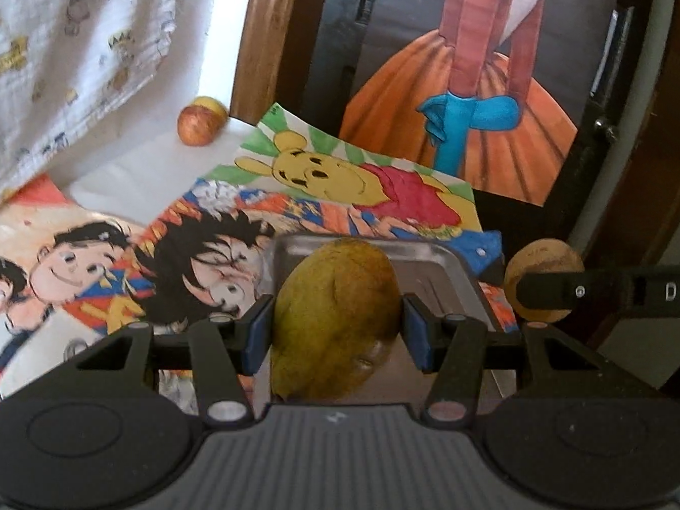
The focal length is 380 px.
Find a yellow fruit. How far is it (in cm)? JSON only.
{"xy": [338, 308], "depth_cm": 11.9}
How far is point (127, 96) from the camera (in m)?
0.392
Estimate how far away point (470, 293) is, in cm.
33.4
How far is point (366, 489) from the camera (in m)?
0.042
